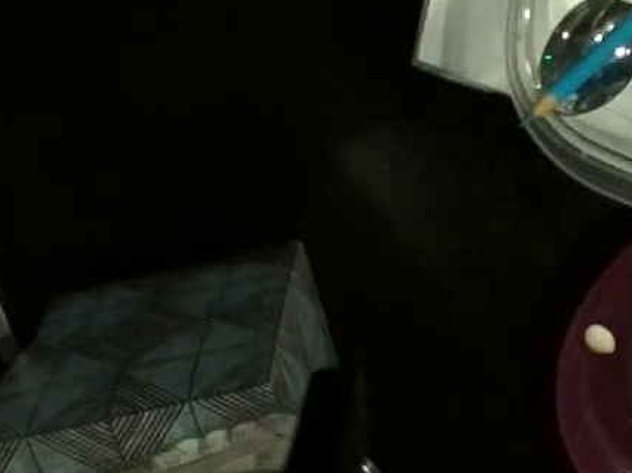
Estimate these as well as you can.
The z-distance from the camera to the spot at <373, 278> is 48.1 centimetres.
Measured from the camera, the spot at <556, 91> is 35.3 centimetres away.
Going straight from the spot at <373, 278> to the spot at <420, 71> covers 9.5 centimetres.
Of the spot at <28, 406> and the spot at <420, 71>, the one farther from the camera is the spot at <420, 71>.
The spot at <402, 202> appears at a camera distance of 46.8 centimetres.
The camera is separated from the spot at <211, 349> by 38.8 centimetres.
